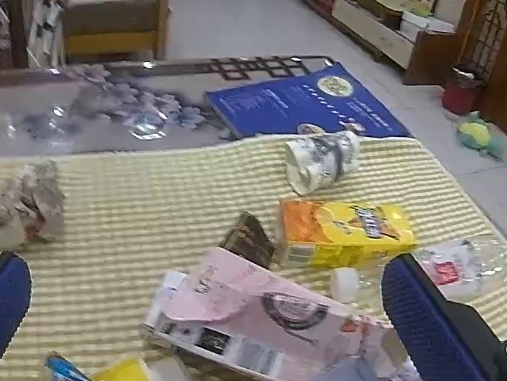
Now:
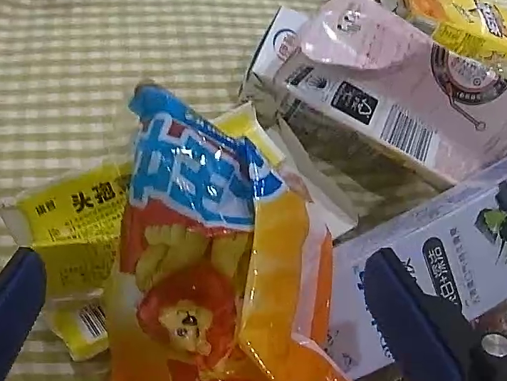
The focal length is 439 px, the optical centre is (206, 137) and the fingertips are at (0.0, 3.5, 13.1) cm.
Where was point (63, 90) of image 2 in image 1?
[23, 335]
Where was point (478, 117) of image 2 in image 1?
[310, 337]
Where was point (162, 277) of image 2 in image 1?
out of view
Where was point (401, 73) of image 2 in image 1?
[242, 318]
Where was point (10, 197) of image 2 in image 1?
out of view
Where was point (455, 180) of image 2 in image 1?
out of view
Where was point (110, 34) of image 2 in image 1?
[55, 292]
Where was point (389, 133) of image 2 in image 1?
[240, 359]
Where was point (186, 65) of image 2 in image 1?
[109, 313]
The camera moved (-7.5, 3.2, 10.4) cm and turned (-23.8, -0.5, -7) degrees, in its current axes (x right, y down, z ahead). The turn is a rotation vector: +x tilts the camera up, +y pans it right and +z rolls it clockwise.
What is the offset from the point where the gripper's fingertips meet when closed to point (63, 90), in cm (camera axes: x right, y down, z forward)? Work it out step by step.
Same point in image 1: (23, 335)
Lens distortion: too large to triangulate
Depth ≈ 24.5 cm
Right of the camera ≈ -8.3 cm
Down from the camera ≈ -2.7 cm
Offset = (right, down, depth) - fingertips = (-8.3, -2.7, 24.5) - (0.0, 3.5, 13.1) = (-8.3, -6.2, 11.4) cm
Would closing now pinch that exact spot? no
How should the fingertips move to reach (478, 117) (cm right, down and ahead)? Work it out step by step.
Same point in image 1: (310, 337)
Lens distortion: too large to triangulate
Depth ≈ 18.6 cm
Right of the camera ≈ 13.4 cm
Down from the camera ≈ -1.0 cm
Offset = (right, down, depth) - fingertips = (13.4, -1.0, 18.6) - (0.0, 3.5, 13.1) = (13.4, -4.5, 5.5) cm
Would closing now pinch that exact spot? no
